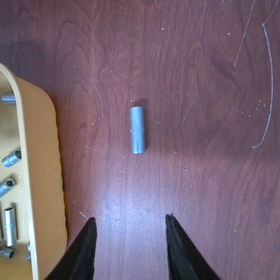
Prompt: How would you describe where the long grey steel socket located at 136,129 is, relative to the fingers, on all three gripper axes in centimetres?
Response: Right 0.0 centimetres, up 2.0 centimetres, forward 9.2 centimetres

